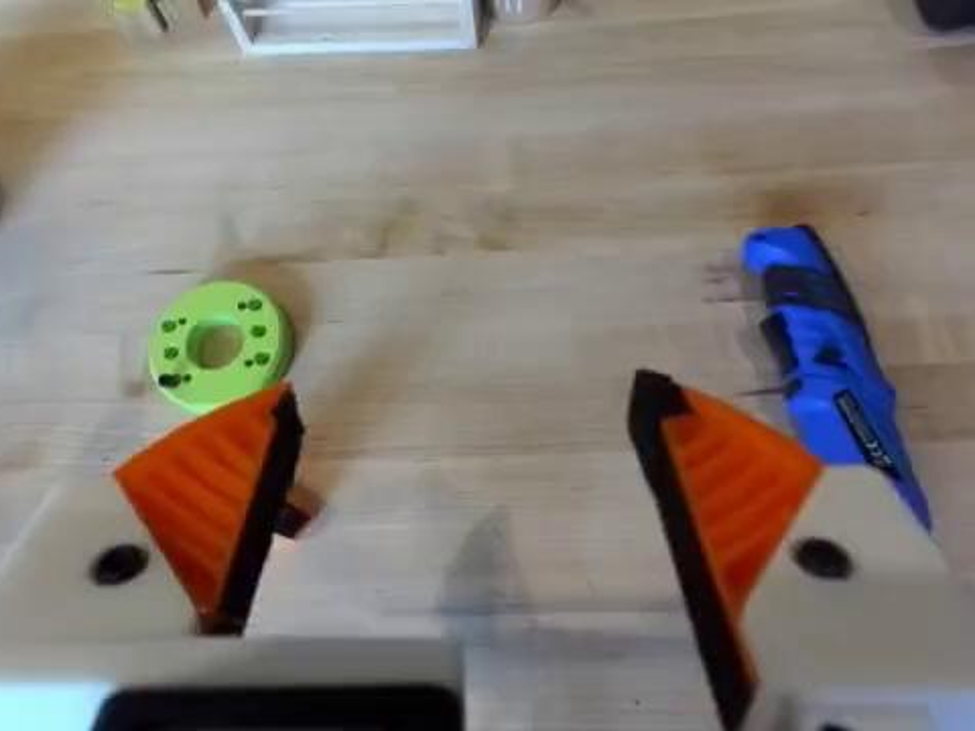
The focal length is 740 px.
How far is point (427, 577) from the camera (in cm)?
43.0
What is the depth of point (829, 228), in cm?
48.1
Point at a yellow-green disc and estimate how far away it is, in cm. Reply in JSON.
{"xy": [222, 336], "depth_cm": 49.2}
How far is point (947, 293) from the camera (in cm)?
45.7
